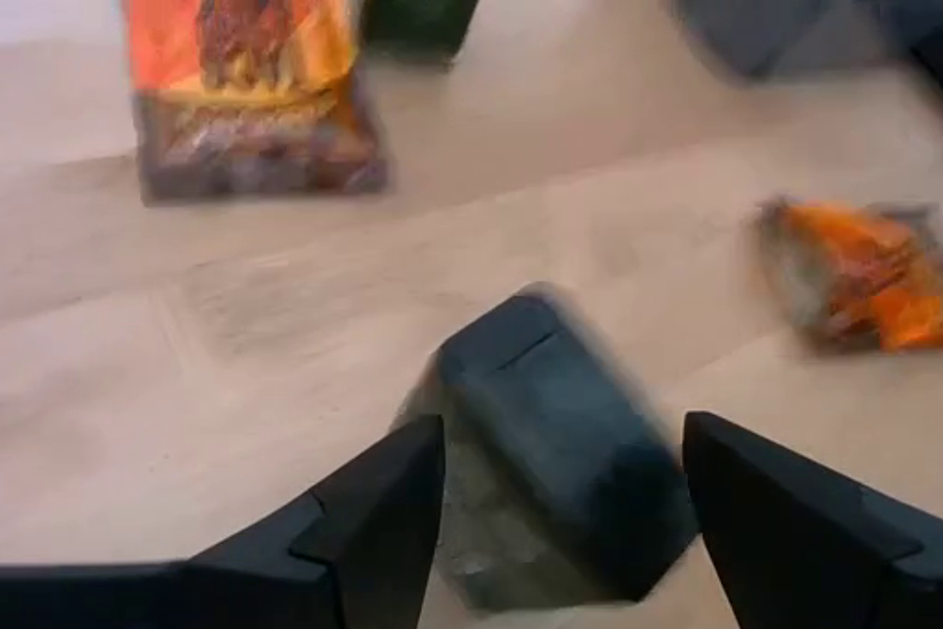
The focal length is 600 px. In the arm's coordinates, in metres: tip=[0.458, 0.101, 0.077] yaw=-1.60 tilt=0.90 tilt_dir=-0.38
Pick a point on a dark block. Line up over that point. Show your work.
Dark block: pixel (566, 507)
Going straight down, the gripper lands at: (556, 443)
Offset right in the picture ≈ 0.001 m
Offset up in the picture ≈ -0.011 m
Picture right, in the arm's axes = (cos(yaw), sin(yaw)) = (cos(-1.60), sin(-1.60)) = (-0.029, -1.000)
Picture up, in the arm's axes = (-sin(yaw), cos(yaw)) = (1.000, -0.029)
Move = offset right × picture right + offset up × picture up = 0.001 × (-0.029, -1.000) + (-0.011) × (1.000, -0.029) = (-0.011, -0.001) m
New position = tip + move = (0.458, 0.101) + (-0.011, -0.001) = (0.447, 0.100) m
Length of the move = √((-0.011)² + (-0.001)²) = 0.011 m
Already lined up (within 0.02 m)? 0.011 < 0.02, so yes
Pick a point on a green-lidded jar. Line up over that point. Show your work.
Green-lidded jar: pixel (428, 39)
Going straight down, the gripper lands at: (556, 443)
Offset right in the picture ≈ -0.016 m
Offset up in the picture ≈ 0.179 m
Picture right, in the arm's axes = (cos(yaw), sin(yaw)) = (cos(-1.60), sin(-1.60)) = (-0.029, -1.000)
Picture up, in the arm's axes = (-sin(yaw), cos(yaw)) = (1.000, -0.029)
Move = offset right × picture right + offset up × picture up = -0.016 × (-0.029, -1.000) + 0.179 × (1.000, -0.029) = (0.179, 0.011) m
New position = tip + move = (0.458, 0.101) + (0.179, 0.011) = (0.637, 0.112) m
Length of the move = √(0.179² + 0.011²) = 0.179 m
Already lined up (within 0.02 m)? 0.179 ≥ 0.02, so no
